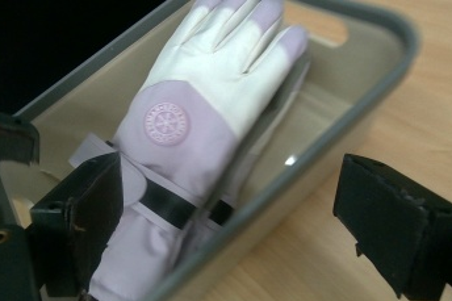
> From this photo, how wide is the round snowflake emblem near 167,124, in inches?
Around 1.2 inches, I'd say.
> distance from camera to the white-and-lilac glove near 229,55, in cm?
19.6 centimeters from the camera.
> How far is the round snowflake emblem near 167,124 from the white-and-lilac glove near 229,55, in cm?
It comes to 6.4 centimeters.
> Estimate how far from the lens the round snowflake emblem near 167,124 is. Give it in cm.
The camera is 19.0 centimeters from the round snowflake emblem near 167,124.
